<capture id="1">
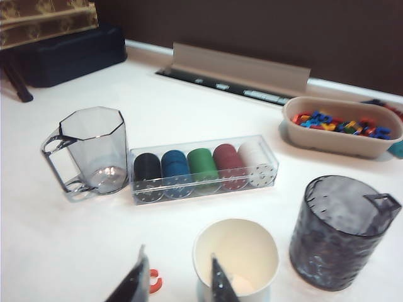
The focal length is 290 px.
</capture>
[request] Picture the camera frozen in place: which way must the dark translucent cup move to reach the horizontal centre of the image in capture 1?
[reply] Left.
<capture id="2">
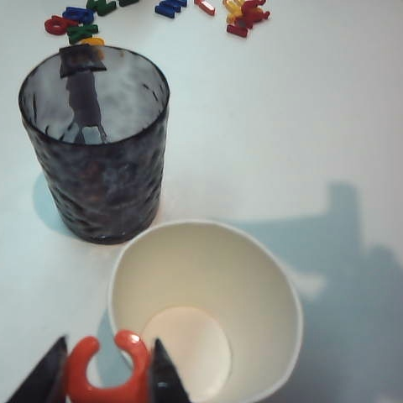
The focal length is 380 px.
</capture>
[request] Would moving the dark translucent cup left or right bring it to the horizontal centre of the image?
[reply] Right.
